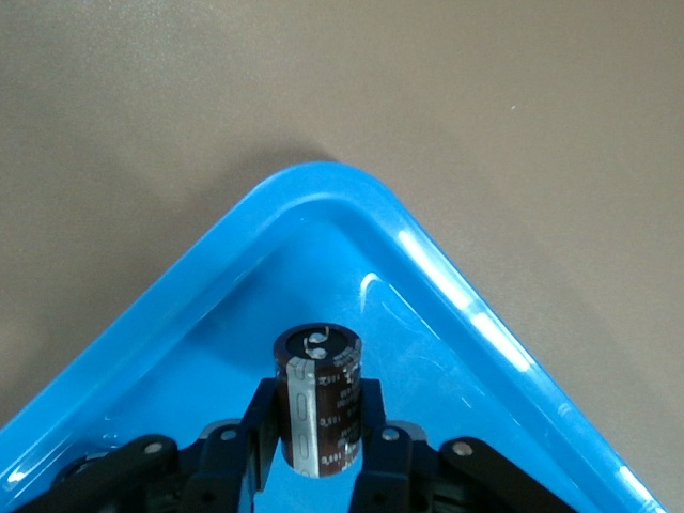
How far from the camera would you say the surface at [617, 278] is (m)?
0.207 m

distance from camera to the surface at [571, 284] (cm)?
20.5 cm

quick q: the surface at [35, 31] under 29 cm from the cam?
yes

